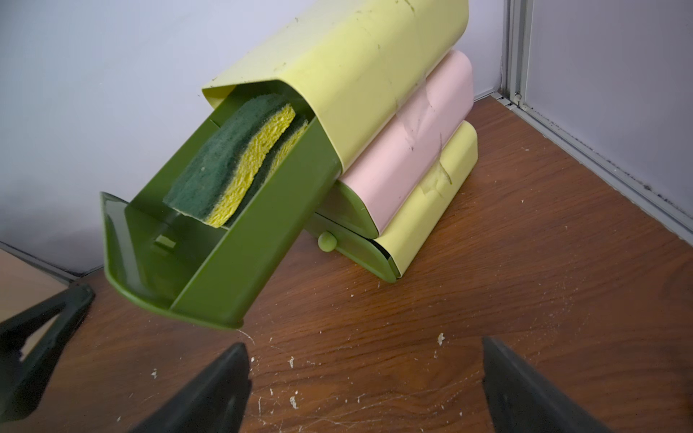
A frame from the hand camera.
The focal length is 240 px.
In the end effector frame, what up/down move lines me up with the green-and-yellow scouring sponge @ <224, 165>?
Up: 3.7 cm
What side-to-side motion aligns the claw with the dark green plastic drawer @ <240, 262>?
Left: 6.9 cm
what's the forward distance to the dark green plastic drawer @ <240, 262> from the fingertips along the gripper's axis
Roughly 5.8 cm
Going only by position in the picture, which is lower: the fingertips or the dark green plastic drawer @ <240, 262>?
The fingertips
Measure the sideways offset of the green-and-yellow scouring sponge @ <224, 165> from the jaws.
Left: 9.9 cm
